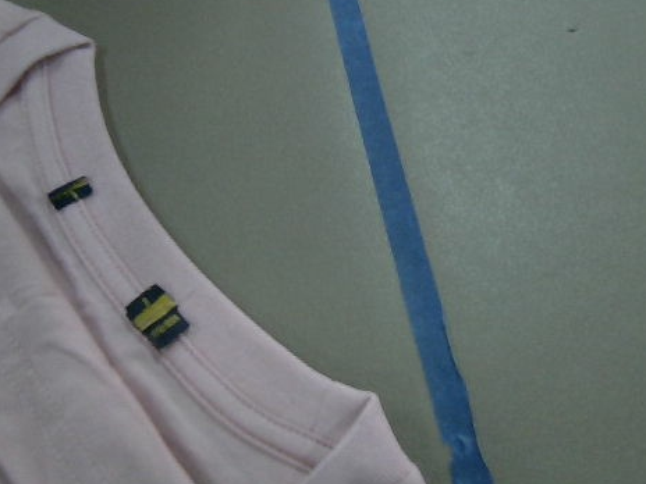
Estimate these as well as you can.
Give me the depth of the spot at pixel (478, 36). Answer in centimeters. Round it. 22
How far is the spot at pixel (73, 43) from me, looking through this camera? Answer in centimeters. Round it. 23
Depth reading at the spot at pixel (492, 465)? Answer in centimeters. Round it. 16
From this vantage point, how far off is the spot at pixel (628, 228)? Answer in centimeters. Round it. 19
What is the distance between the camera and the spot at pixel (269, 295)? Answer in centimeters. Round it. 18
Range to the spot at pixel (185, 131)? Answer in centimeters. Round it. 21
